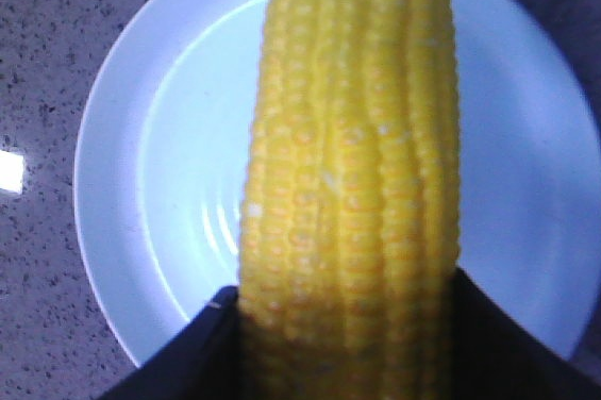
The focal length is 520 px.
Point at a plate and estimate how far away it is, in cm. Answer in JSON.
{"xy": [162, 149], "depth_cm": 20.9}
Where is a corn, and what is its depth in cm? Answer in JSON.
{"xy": [348, 254], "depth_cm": 9.2}
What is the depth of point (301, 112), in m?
0.098
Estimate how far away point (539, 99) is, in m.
0.168
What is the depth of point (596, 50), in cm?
17.9
